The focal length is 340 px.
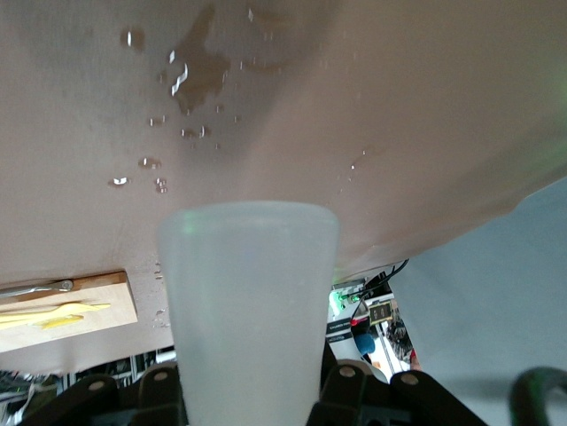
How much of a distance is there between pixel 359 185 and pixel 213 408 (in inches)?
13.07

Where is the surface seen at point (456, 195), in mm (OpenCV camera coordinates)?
(288, -32, 574)

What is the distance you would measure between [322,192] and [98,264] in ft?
0.928

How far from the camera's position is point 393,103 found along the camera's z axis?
26.9 centimetres

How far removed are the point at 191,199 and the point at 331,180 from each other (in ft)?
0.491

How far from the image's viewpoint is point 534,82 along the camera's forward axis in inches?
11.77

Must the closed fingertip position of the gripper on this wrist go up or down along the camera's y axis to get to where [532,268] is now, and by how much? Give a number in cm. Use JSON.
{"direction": "down", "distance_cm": 15.6}

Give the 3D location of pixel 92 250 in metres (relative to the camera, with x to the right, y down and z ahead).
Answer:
(-0.211, 0.040, 0.372)

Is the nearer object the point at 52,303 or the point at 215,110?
the point at 215,110

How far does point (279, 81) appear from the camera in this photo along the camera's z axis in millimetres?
213

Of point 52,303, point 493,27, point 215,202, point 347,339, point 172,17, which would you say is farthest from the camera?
point 347,339

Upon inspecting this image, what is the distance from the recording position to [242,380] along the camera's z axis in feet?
0.361

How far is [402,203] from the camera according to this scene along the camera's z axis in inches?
20.84

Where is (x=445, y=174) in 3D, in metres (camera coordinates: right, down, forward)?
(0.213, -0.053, 0.456)

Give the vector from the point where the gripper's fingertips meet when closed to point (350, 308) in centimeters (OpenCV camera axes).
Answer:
(24.6, 28.1, 107.8)

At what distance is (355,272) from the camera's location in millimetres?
1075

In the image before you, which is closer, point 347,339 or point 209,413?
point 209,413

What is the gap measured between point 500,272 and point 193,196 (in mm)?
1575

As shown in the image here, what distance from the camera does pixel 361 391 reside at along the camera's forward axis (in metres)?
0.105

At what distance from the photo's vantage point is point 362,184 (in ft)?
1.343

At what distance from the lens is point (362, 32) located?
19.5cm

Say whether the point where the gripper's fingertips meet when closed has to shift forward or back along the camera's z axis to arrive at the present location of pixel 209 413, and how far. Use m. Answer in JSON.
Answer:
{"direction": "back", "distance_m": 0.051}

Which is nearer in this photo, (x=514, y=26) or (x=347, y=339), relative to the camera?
(x=514, y=26)

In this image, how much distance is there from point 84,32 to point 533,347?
5.837 feet

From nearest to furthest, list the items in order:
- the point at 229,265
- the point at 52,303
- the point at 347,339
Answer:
the point at 229,265
the point at 52,303
the point at 347,339

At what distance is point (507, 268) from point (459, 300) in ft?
1.087

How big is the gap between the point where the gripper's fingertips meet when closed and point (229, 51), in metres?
0.149
